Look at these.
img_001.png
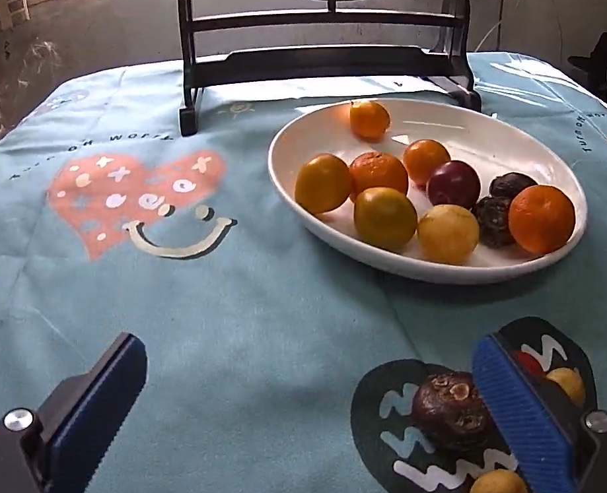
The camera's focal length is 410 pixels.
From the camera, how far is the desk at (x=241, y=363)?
Approximately 20.2cm.
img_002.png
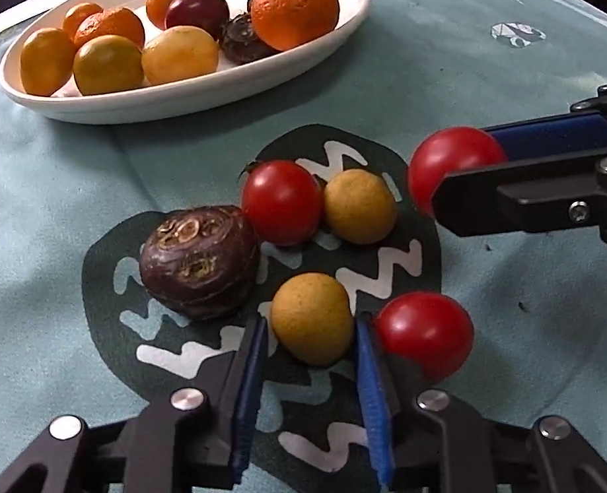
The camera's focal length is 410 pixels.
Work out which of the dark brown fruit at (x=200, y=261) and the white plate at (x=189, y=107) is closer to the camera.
The dark brown fruit.
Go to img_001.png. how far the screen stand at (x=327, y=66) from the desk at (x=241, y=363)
Approximately 38.6cm.
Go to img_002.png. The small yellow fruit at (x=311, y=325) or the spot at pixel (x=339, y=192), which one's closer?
The small yellow fruit at (x=311, y=325).
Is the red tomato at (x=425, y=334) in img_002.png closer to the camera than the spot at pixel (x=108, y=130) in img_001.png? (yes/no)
Yes.
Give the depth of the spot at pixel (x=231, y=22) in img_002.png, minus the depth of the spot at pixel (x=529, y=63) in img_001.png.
-40.2cm.
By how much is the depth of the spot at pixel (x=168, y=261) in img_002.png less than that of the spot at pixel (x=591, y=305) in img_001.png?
9.9cm.
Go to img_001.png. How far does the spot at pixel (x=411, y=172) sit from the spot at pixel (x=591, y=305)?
Approximately 16.9cm.
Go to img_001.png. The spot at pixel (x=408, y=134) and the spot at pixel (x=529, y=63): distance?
Approximately 44.1cm.
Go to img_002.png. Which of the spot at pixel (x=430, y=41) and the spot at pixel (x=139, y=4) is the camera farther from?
The spot at pixel (x=139, y=4).
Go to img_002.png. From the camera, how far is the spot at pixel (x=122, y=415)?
Approximately 11.3cm.
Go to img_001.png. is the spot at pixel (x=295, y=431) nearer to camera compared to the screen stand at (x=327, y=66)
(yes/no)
Yes.
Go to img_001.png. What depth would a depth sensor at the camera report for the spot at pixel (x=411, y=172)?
Approximately 30.3cm.
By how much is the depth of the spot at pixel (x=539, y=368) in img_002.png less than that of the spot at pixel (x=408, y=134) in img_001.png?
26.7cm.
